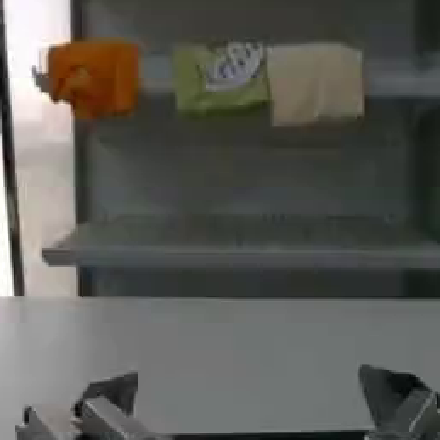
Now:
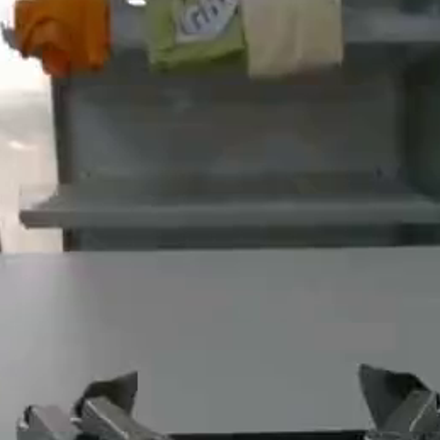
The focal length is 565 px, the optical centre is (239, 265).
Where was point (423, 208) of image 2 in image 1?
[436, 254]
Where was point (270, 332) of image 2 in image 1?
[325, 379]
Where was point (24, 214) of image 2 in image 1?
[45, 253]
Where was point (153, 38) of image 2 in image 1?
[181, 86]
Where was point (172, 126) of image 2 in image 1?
[190, 170]
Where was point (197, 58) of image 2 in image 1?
[223, 107]
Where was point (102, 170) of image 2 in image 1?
[120, 210]
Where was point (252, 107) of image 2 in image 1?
[268, 154]
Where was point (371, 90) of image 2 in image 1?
[384, 140]
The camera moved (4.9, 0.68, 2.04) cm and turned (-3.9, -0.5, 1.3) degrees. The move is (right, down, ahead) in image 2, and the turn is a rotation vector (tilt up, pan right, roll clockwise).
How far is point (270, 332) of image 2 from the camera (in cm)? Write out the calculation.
Match in image 1: (325, 379)
Lens distortion: small
Without the rotation = (325, 379) rotated by (3.9, 0.5, -1.3) degrees = (331, 338)
Disparity in x = 331 - 270 = 61 px
Pixels from centre = 331 - 239 = 92 px
Depth = (focal length * move right - pixels from centre * move ahead) / disparity = (565 * 4.9 - 92 * 2.04) / 61 = (2768.5 - 187.68) / 61 = 2580.82 / 61 = 42.3 cm
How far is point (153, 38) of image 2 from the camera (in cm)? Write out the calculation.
Match in image 1: (181, 86)
Lens distortion: small
Without the rotation = (181, 86) rotated by (3.9, 0.5, -1.3) degrees = (180, 44)
Disparity in x = 180 - 153 = 27 px
Pixels from centre = 180 - 239 = -59 px
Depth = (focal length * move right - pixels from centre * move ahead) / disparity = (565 * 4.9 - (-59) * 2.04) / 27 = (2768.5 - (-120.36)) / 27 = 2888.86 / 27 = 107.0 cm
